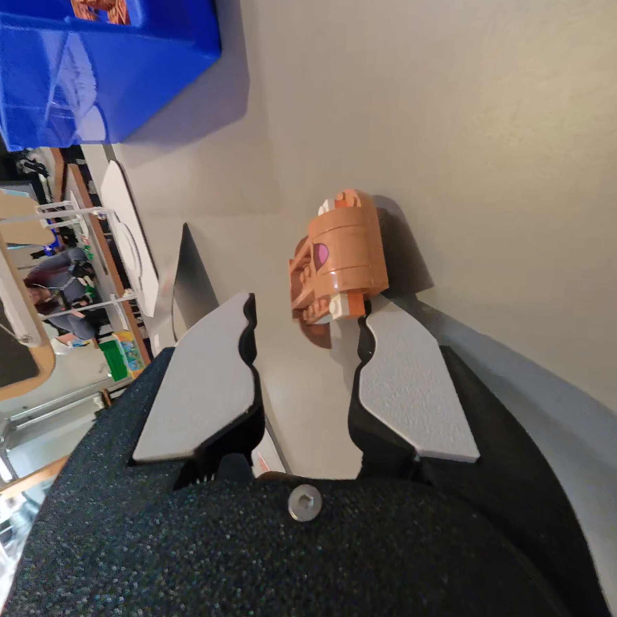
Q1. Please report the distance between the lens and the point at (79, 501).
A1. Along the camera's viewing axis, the point at (79, 501) is 5.3 cm out.

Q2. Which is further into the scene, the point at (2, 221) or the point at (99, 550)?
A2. For the point at (2, 221) versus the point at (99, 550), the deeper object is the point at (2, 221).

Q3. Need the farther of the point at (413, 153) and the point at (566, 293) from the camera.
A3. In this photo, of the point at (413, 153) and the point at (566, 293), the more distant one is the point at (413, 153).

